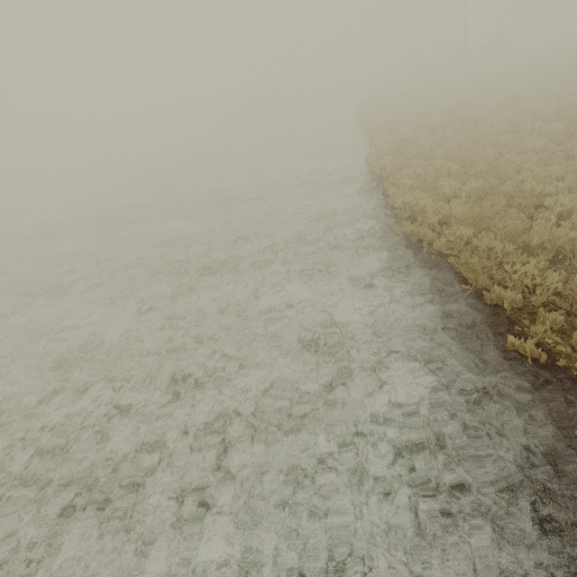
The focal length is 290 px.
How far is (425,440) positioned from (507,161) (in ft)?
27.5

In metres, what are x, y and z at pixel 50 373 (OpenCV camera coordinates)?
(-4.85, 1.74, 5.89)

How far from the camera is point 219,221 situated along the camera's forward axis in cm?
1060

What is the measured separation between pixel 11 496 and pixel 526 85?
25172 millimetres

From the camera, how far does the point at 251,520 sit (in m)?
3.22

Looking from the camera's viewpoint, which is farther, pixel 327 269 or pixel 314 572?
pixel 327 269

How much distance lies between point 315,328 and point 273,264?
8.57 feet

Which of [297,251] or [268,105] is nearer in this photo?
[297,251]

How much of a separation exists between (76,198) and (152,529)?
2346 centimetres

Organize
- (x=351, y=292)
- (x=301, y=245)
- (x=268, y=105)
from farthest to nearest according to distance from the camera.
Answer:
(x=268, y=105) > (x=301, y=245) > (x=351, y=292)

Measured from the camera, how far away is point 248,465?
3.68 meters

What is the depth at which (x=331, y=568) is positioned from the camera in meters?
2.79

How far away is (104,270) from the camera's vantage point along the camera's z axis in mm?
9312

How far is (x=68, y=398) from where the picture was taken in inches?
206

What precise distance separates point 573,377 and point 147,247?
10.9 metres

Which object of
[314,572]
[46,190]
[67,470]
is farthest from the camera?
[46,190]

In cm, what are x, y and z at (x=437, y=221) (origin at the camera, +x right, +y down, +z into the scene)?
(352, -158, 680)

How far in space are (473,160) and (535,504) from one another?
9488 millimetres

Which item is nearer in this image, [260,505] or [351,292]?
[260,505]

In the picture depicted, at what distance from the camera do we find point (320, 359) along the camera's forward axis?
4742 millimetres

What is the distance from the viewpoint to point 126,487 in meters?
3.80
